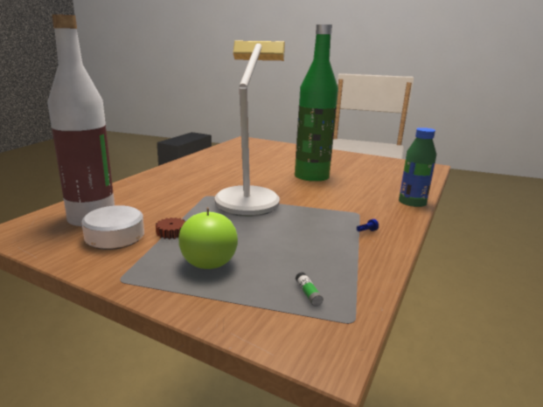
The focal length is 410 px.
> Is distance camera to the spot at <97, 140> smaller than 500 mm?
no
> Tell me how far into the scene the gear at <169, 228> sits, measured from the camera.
590 mm
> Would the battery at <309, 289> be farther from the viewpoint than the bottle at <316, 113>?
no
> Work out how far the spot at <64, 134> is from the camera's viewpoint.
566 mm
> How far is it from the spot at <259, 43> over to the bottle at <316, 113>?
176 mm
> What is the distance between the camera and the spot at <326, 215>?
698 mm
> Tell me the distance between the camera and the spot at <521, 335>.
1633 mm
